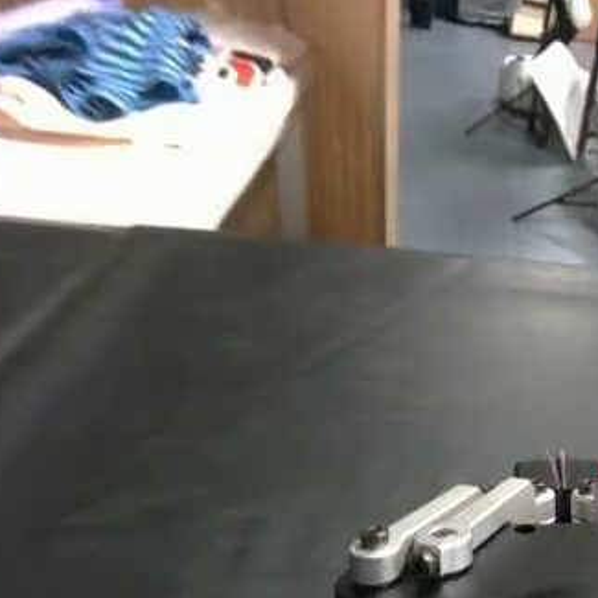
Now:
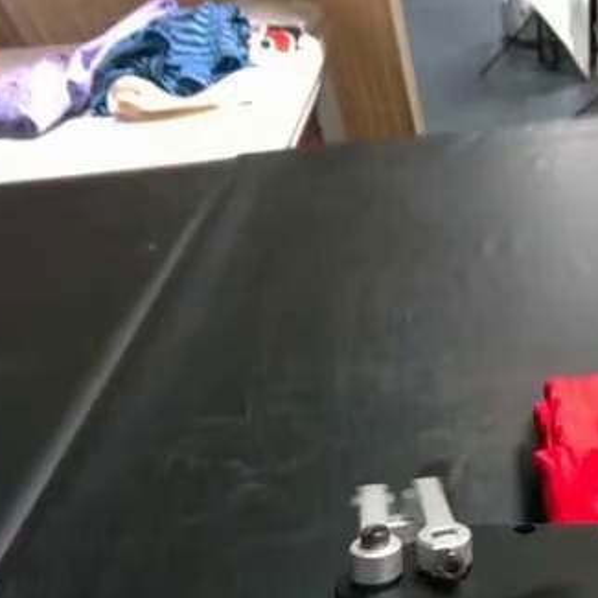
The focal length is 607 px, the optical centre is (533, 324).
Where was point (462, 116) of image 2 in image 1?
[440, 172]
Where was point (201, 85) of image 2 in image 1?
[119, 110]
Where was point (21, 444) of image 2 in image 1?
out of view
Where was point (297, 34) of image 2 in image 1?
[266, 68]
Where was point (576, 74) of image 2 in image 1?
[564, 155]
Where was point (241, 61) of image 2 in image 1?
[181, 92]
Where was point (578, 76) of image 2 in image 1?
[566, 157]
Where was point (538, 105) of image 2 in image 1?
[521, 177]
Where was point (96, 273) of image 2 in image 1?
out of view
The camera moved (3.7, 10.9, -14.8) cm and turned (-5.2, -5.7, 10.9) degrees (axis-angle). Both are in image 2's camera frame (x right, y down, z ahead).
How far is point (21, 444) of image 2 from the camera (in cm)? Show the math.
Same point in image 1: out of view, so can't triangulate
Depth by eye: about 32.2 cm
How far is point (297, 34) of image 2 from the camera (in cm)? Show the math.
Same point in image 1: (266, 68)
Lens distortion: small
Corrected for the turn = (266, 68) rotated by (5.2, 5.7, -10.9) degrees = (278, 64)
Parallax in y = 64 - 34 = 30 px
Pixels from centre = 64 - 324 = -260 px
Depth = (focal length * move down - pixels from centre * move ahead) / parallax = (607 * 10.9 - (-260) * (-14.8)) / 30 = (6616.3 - 3848) / 30 = 2768.3 / 30 = 92.3 cm
